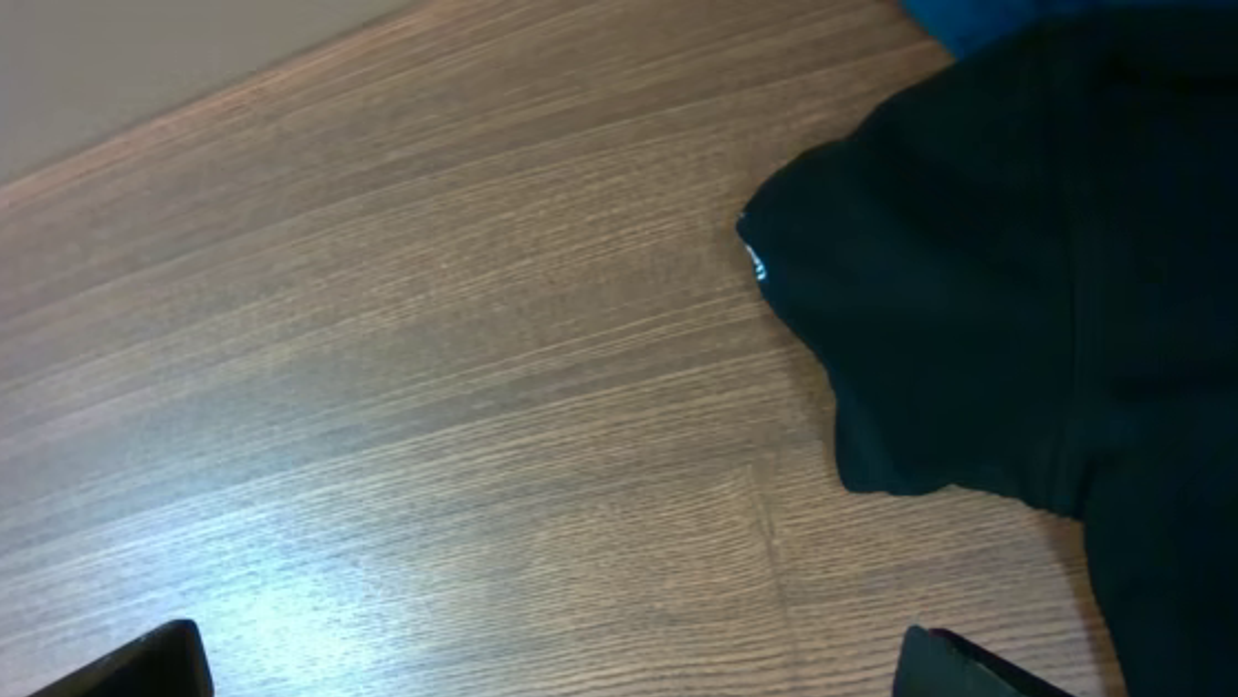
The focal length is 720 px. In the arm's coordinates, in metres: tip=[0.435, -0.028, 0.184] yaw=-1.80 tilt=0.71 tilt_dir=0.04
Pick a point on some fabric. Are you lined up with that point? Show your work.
Fabric: pixel (1013, 246)
Spot straight below the gripper: (683, 610)
Gap right in the image ≈ 0.125 m
Gap up in the image ≈ 0.129 m
Image right, in the arm's axes = (cos(yaw), sin(yaw)) = (cos(-1.80), sin(-1.80)) = (-0.227, -0.974)
Image up, in the arm's axes = (-sin(yaw), cos(yaw)) = (0.974, -0.227)
Move = gap right × image right + gap up × image up = 0.125 × (-0.227, -0.974) + 0.129 × (0.974, -0.227) = (0.097, -0.151) m
Target = tip + move = (0.435, -0.028) + (0.097, -0.151) = (0.532, -0.179) m
Length of the move = √(0.097² + (-0.151)²) = 0.179 m
Lined up (within 0.02 m)? 0.179 ≥ 0.02, so no
